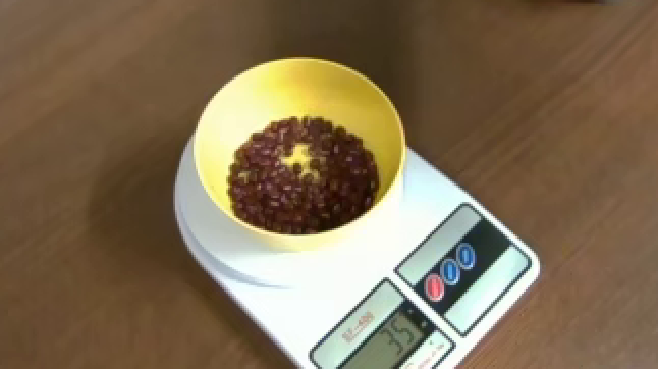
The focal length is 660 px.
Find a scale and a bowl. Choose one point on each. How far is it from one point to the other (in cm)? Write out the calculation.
Scale: at (375, 308), depth ≈ 39.0 cm
Bowl: at (298, 86), depth ≈ 41.8 cm
Difference in the image plane ≈ 14.2 cm
Depth difference = 41.8 − 39.0 = 2.8 cm
Straight-line distance = √(difference in the image plane² + depth difference²) = √(14.2² + 2.8²) = 14.5 cm
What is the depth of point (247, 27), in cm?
53.8
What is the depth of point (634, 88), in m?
0.482
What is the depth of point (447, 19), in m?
0.528
